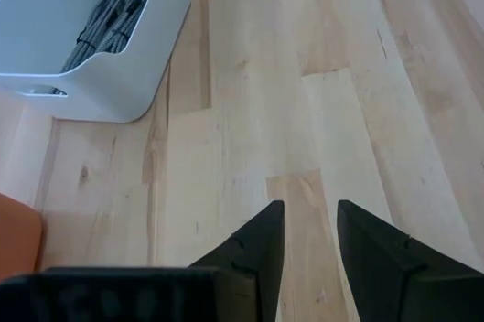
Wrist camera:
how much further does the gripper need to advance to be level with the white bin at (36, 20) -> 0.229 m
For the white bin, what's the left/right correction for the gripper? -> 0.259 m to the left
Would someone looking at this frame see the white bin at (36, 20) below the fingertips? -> no
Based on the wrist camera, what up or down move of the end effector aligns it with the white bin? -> 0.087 m up
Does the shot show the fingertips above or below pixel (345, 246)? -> above
